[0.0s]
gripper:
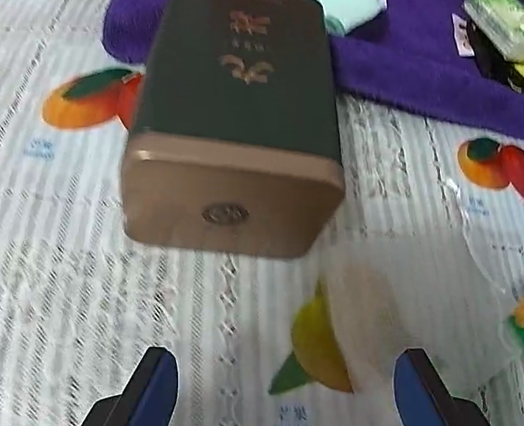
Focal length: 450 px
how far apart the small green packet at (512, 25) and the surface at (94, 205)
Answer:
299 millimetres.
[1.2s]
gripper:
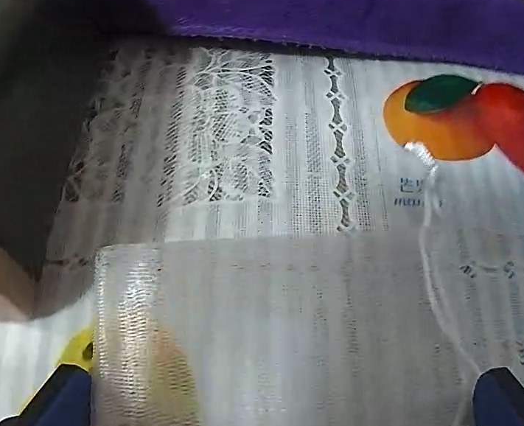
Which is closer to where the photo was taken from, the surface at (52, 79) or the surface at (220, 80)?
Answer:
The surface at (52, 79).
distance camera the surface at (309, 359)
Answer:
114 millimetres.
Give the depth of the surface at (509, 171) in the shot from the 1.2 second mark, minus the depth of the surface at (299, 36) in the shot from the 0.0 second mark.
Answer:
-43 millimetres.
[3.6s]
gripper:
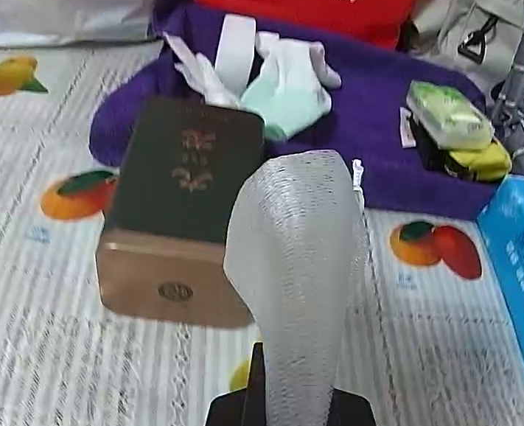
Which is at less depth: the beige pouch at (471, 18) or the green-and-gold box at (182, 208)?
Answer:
The green-and-gold box.
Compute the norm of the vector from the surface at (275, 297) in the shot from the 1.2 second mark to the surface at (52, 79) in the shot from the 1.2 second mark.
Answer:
90 millimetres.
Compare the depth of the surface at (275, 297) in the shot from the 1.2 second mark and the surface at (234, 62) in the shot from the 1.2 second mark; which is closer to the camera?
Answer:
The surface at (275, 297) in the shot from the 1.2 second mark.
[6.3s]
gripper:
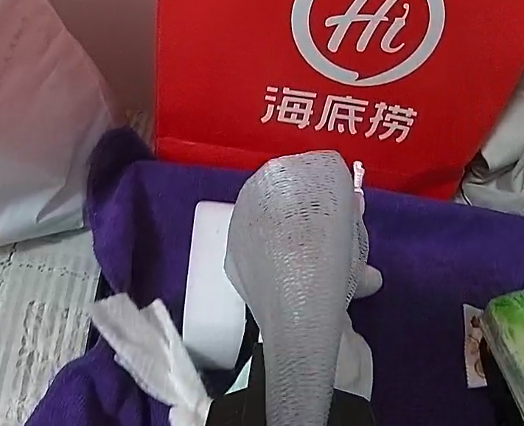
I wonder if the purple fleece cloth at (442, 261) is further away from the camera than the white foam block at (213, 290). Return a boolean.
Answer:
True
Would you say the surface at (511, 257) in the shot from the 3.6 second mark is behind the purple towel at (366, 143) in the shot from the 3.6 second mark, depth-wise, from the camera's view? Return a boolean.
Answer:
False
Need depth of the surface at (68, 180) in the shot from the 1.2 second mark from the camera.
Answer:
142 millimetres.
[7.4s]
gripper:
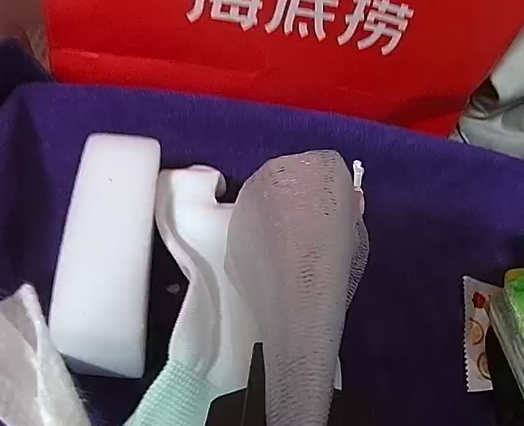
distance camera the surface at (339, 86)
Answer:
212 millimetres.
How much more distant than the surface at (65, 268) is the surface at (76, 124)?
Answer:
64 millimetres.
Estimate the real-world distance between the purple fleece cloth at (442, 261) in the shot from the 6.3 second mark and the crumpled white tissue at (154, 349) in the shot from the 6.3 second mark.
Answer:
218 millimetres.
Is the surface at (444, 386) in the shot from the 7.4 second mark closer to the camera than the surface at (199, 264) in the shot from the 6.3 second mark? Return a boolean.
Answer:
True
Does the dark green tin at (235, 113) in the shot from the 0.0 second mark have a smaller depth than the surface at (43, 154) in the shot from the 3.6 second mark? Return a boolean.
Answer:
True
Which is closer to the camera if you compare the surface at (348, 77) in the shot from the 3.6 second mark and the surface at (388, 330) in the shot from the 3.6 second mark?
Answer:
The surface at (388, 330) in the shot from the 3.6 second mark.
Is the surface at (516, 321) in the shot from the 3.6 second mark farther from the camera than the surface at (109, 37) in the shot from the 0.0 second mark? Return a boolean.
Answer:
True
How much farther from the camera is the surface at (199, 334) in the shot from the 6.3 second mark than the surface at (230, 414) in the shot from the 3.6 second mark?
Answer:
122 millimetres.
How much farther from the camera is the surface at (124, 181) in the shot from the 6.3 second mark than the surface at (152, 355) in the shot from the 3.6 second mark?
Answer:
47 millimetres.
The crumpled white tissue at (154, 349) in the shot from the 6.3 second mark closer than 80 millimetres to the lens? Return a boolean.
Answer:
False
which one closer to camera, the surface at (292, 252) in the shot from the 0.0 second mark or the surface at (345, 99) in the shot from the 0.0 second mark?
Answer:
The surface at (292, 252) in the shot from the 0.0 second mark.
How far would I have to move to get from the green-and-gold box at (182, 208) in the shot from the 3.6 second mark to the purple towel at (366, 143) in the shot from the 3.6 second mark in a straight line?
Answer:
221 millimetres.
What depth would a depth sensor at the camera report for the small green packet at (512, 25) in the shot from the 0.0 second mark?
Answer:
273 millimetres.
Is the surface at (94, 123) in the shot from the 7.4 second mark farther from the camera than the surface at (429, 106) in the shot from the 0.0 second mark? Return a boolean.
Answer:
False
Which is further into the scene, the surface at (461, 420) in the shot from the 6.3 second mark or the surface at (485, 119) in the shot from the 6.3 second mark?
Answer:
The surface at (485, 119) in the shot from the 6.3 second mark.
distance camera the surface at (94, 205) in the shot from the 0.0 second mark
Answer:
196 millimetres.
